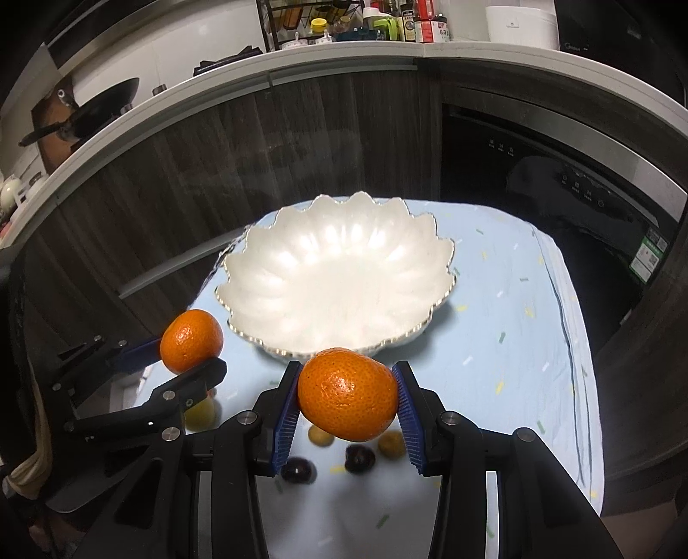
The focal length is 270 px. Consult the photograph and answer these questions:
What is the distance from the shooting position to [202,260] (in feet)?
2.018

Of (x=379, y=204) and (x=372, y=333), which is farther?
(x=379, y=204)

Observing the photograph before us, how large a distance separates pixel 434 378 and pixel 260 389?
18.7 centimetres

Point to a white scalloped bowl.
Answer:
(340,279)

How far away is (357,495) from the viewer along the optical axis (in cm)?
18.3

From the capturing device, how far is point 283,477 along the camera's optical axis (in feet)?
0.624

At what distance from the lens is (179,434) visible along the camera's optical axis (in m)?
0.062

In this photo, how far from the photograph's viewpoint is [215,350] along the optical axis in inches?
5.84

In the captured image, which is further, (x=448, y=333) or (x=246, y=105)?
(x=246, y=105)

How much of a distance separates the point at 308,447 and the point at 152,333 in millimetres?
751

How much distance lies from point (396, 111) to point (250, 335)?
0.614 m

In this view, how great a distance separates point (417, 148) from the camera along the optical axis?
631 mm

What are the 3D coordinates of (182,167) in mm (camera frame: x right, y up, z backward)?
(-358, 278, -444)

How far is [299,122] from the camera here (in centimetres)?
48.5

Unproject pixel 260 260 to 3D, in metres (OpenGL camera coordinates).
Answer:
(-0.126, 0.051, -0.367)

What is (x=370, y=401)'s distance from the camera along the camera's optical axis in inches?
3.50

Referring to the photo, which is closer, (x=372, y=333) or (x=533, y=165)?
(x=372, y=333)

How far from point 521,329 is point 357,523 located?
0.896 ft
